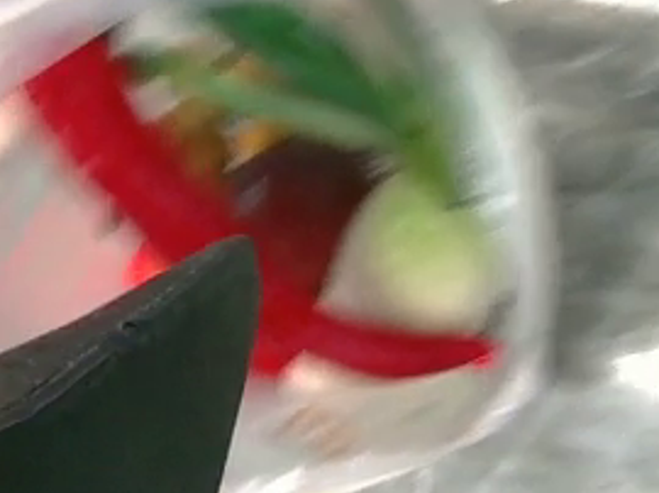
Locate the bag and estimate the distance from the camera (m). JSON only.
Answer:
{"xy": [259, 179], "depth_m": 0.271}

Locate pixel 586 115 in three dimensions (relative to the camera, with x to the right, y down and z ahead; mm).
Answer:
(90, -46, 326)

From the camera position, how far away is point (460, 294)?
0.27 metres

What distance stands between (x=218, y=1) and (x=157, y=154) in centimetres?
5.6

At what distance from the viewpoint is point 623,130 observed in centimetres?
31.7

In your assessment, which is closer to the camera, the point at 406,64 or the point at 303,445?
the point at 406,64

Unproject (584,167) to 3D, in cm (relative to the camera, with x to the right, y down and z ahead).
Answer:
(9.0, -2.8, 32.8)

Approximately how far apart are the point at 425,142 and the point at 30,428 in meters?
0.17

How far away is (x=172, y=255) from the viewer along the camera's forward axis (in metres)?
0.27

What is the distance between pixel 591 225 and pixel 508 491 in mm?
107

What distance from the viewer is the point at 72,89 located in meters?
0.26

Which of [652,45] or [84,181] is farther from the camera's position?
[652,45]

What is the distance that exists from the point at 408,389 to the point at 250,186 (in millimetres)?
72

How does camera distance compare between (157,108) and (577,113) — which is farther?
(577,113)

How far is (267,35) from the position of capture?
230mm

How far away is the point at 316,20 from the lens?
228mm

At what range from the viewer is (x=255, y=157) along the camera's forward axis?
271 millimetres

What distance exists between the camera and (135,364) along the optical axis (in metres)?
0.11
